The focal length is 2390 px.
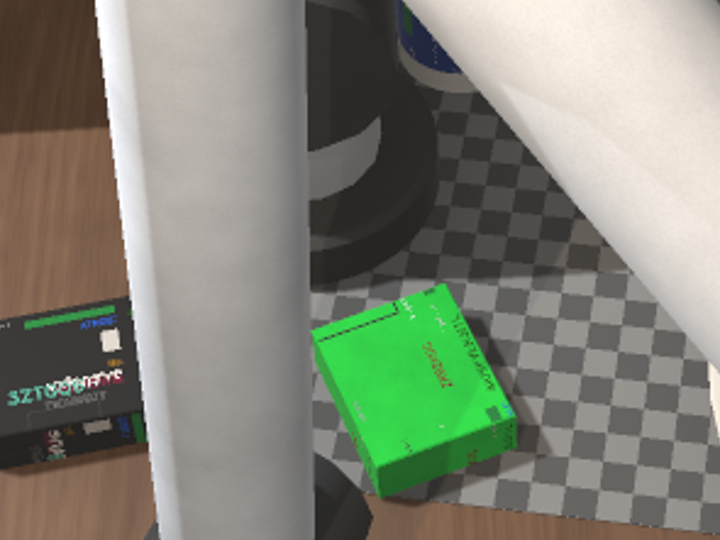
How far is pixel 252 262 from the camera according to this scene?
28.86 inches

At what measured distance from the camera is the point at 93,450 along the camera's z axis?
1135mm

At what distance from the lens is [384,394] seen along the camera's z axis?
1111 millimetres

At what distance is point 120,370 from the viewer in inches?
44.48

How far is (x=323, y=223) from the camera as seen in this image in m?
1.17

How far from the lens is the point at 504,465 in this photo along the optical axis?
111.6 cm

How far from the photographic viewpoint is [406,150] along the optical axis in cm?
119.0

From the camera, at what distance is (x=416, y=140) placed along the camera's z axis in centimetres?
119.4
